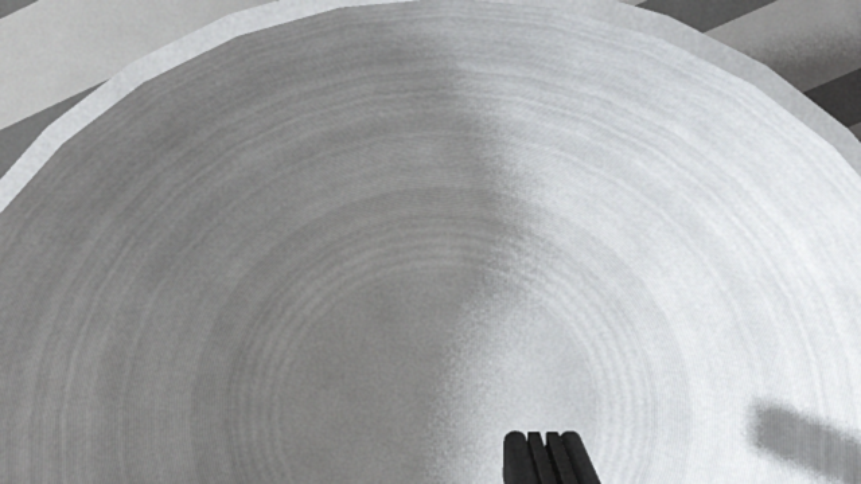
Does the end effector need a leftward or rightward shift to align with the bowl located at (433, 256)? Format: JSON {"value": "left"}
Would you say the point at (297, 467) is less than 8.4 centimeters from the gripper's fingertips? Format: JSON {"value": true}
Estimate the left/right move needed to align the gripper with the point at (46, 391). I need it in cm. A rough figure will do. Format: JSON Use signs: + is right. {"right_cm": -9}
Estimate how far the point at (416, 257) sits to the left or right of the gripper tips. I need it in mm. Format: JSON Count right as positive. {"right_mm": -22}
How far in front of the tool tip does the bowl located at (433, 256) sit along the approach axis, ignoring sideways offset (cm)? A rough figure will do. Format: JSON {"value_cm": 4}
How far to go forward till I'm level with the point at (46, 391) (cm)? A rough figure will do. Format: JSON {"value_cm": 1}
